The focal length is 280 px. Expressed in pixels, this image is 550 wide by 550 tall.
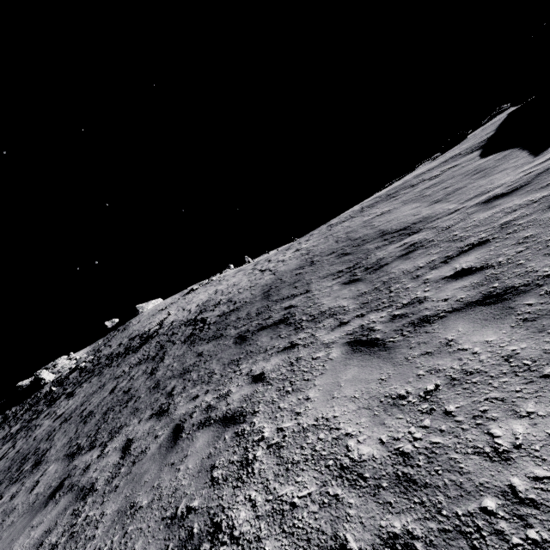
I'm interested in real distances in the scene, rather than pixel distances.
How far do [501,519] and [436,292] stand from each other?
3349mm

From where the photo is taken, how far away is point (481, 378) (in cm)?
235

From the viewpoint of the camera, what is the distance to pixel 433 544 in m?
1.54

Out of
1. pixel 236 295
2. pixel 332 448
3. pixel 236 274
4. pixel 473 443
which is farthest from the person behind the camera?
pixel 236 274

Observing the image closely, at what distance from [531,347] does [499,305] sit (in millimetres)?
885

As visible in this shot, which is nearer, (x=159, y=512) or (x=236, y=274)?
(x=159, y=512)

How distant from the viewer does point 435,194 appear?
487 inches

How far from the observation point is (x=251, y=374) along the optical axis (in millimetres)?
6039

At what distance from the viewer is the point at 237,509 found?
262 cm

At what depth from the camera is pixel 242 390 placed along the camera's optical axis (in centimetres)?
543

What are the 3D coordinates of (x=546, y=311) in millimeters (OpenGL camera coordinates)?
(2536, -341, -2564)

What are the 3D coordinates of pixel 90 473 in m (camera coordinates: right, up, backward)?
(-4.33, -4.65, -6.45)

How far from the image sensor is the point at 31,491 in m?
7.87

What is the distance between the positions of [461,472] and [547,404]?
736mm

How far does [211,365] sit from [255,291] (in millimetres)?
7083

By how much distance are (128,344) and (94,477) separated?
2589 centimetres

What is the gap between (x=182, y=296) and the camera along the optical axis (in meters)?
42.9

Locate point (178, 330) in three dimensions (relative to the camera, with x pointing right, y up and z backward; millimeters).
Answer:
(-6537, -3748, -18594)

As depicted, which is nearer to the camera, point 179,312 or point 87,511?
point 87,511

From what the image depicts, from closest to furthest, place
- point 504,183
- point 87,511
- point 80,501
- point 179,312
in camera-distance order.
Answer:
point 87,511 → point 80,501 → point 504,183 → point 179,312

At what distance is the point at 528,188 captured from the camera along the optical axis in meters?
5.96

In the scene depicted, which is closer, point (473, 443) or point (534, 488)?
point (534, 488)

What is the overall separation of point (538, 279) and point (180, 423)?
641cm
